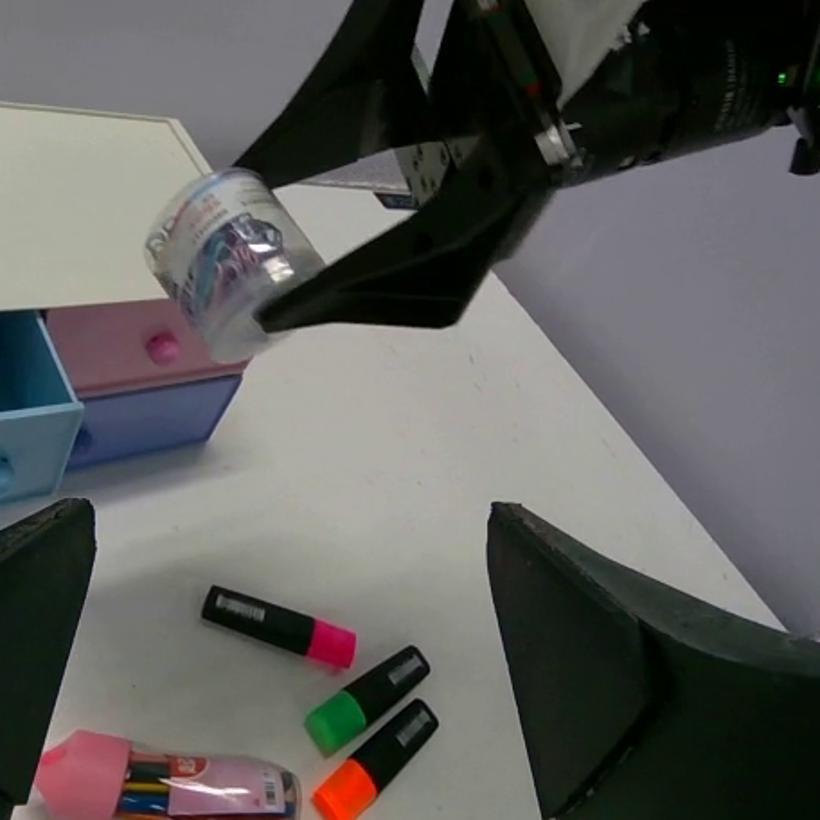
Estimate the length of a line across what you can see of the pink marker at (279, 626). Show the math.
True span ≈ 10.6 cm
Edge pixels: (205, 602), (355, 652)
Span in the image = √((355 − 205)² + (652 − 602)²) = 158 px
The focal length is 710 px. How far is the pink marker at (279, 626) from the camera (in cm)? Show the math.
Distance from the camera = focal length × true span ÷ span in the image = 710 × 10.6 ÷ 158 = 47.6 cm
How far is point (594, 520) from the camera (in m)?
0.699
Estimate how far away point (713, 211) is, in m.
0.759
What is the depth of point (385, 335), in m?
0.734
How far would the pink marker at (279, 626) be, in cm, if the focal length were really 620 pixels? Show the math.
Distance from the camera = focal length × true span ÷ span in the image = 620 × 10.6 ÷ 158 = 41.6 cm
